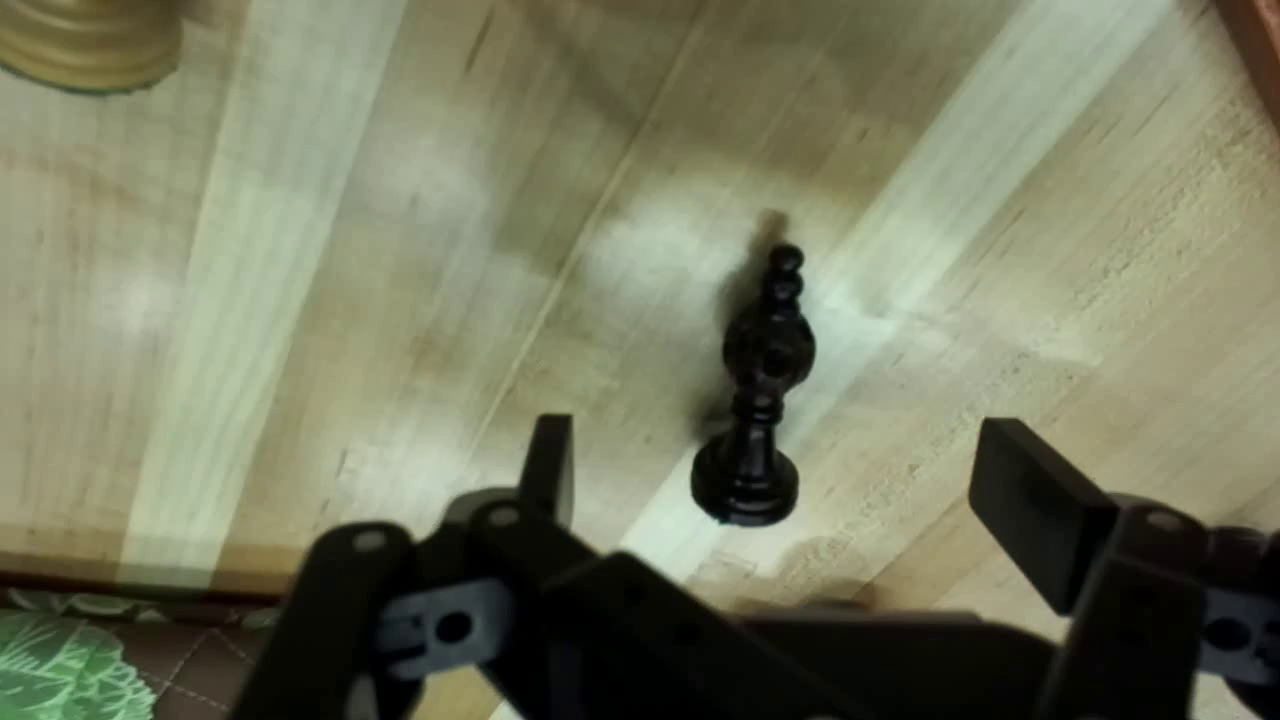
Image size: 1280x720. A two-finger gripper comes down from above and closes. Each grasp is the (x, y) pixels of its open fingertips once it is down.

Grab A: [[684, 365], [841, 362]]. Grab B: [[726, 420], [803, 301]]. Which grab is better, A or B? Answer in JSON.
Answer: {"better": "A", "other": "too_narrow"}

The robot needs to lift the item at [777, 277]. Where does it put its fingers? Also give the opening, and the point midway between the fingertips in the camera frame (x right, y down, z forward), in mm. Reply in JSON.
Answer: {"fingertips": [[673, 374], [849, 374]], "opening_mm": 43, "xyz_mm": [30, 3, 180]}

